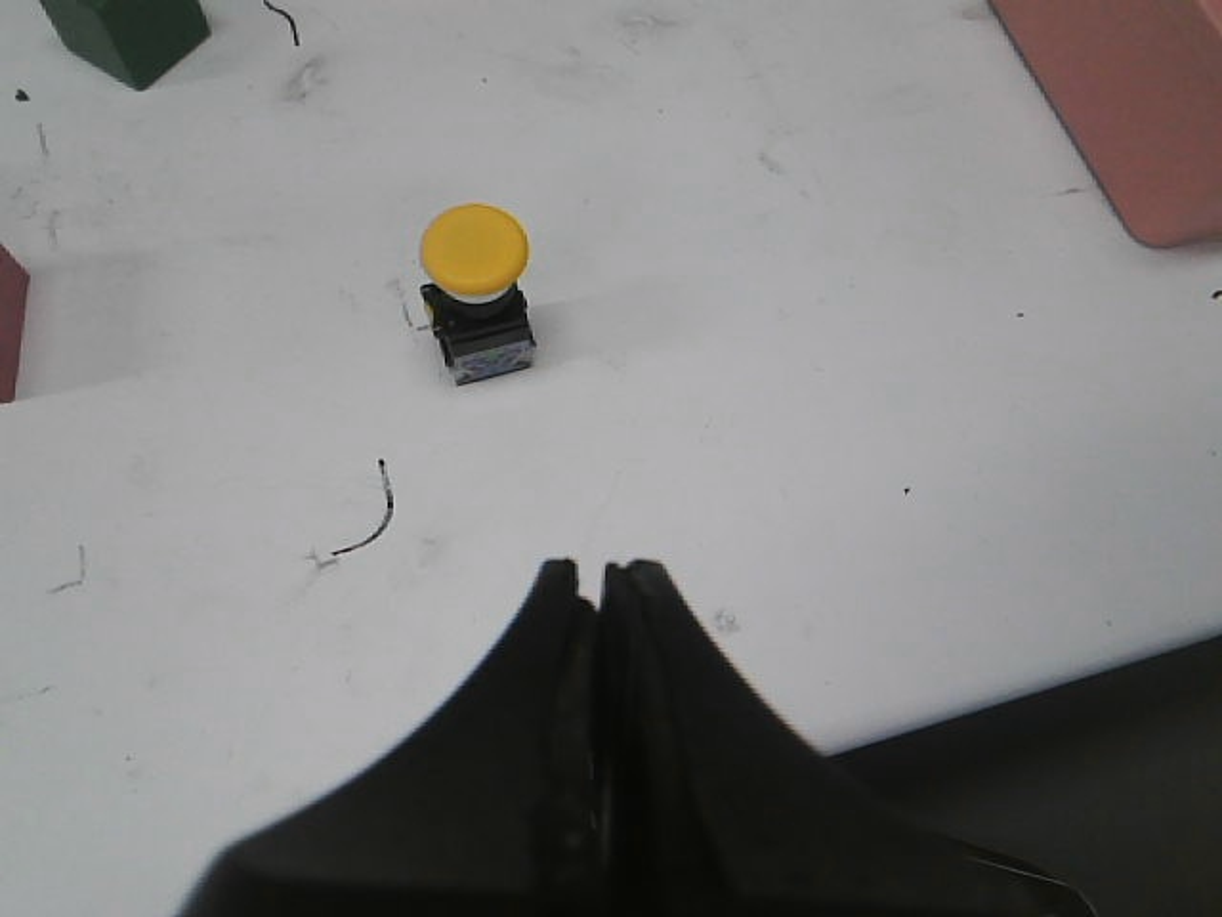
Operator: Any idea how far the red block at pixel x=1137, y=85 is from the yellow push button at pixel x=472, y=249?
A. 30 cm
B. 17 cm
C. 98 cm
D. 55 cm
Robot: A
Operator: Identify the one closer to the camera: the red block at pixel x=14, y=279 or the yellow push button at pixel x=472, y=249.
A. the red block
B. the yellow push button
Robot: B
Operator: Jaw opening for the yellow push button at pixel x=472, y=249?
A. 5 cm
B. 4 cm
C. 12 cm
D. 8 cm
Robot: B
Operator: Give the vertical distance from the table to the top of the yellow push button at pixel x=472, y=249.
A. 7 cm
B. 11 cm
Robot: A
